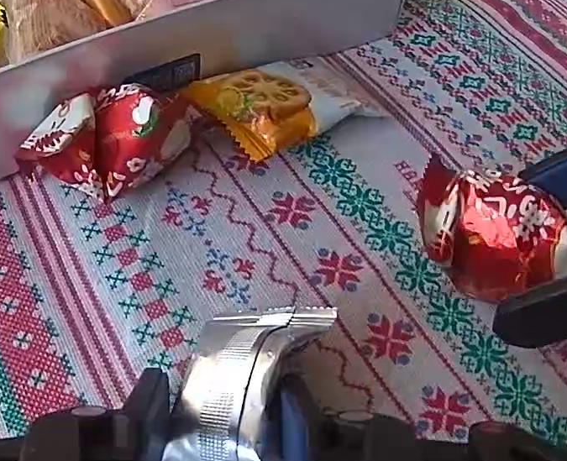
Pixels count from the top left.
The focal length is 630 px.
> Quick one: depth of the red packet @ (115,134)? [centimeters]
The red packet @ (115,134) sits about 18.8 centimeters away.
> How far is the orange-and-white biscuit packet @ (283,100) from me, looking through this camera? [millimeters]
Estimated at 219 millimeters.
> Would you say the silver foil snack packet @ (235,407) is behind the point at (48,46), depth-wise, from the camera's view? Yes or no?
no
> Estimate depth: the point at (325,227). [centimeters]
Roughly 20.9 centimeters.
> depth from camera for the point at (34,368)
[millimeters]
Looks like 171 millimeters.
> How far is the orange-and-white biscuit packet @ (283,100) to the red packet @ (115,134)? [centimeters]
Looks like 6.3 centimeters.
